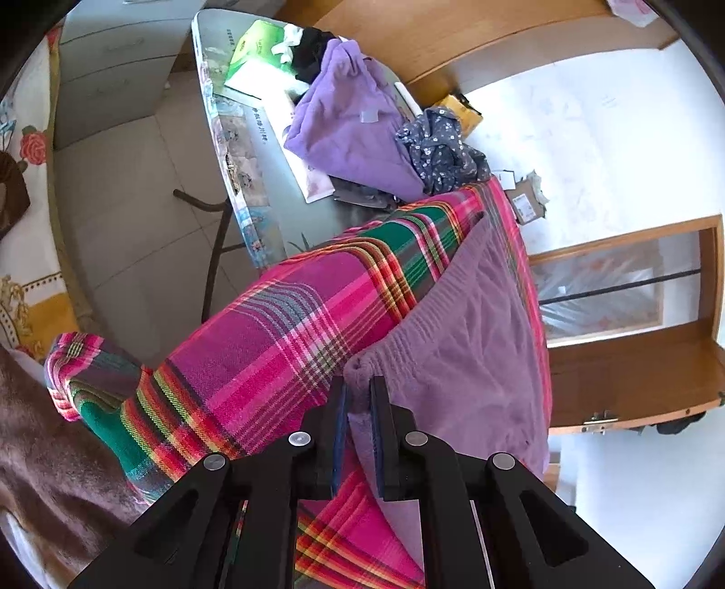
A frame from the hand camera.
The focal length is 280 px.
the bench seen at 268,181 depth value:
0.25m
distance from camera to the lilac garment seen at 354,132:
0.30m
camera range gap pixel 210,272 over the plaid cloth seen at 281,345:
0.54m
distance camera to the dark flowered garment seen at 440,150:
0.36m
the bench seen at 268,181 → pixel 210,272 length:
0.50m
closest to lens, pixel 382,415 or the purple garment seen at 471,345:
Pixel 382,415
